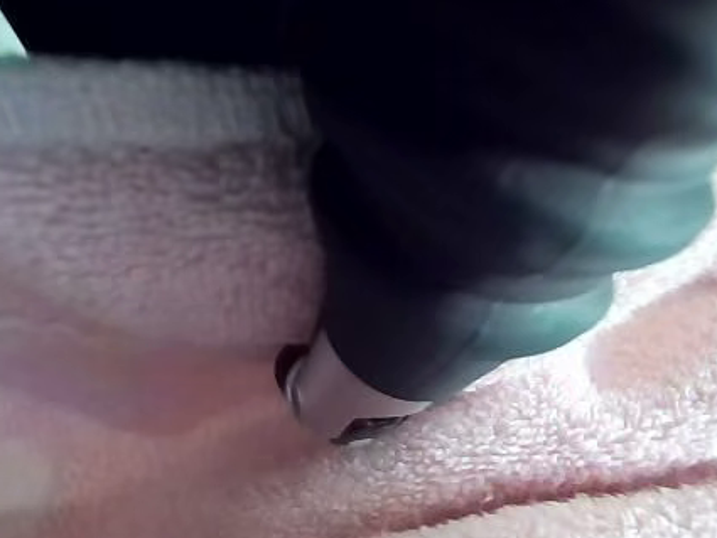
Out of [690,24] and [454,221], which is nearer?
[690,24]

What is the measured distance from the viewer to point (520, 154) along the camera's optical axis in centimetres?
7.3

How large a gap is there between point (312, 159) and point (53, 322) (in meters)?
0.098

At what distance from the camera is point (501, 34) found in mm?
68

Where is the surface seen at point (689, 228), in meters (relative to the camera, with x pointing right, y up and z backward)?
(0.055, 0.006, -0.088)

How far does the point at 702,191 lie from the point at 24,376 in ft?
0.560

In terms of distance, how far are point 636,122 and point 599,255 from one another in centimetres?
2.2

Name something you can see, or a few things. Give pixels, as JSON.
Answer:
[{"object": "cloth", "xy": [496, 471]}]

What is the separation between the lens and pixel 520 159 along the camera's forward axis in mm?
73

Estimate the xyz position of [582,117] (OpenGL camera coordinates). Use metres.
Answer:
(0.028, 0.019, -0.069)

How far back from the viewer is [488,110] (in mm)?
71

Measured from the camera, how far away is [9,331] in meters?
0.145

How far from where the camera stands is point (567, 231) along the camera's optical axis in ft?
0.262

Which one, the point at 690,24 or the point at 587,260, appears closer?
the point at 690,24

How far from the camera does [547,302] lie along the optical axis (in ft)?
0.301

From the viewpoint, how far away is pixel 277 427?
12.1 centimetres

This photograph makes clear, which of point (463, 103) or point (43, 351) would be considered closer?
point (463, 103)

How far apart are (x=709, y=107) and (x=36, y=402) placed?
0.169 m
